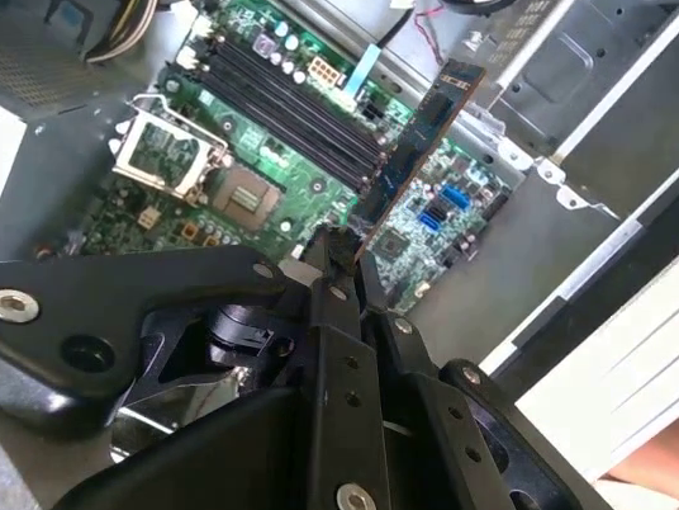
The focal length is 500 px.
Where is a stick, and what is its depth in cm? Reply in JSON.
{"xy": [423, 146], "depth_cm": 13.9}
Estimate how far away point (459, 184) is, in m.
0.360
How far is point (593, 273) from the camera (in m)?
0.225
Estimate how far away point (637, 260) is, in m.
0.217
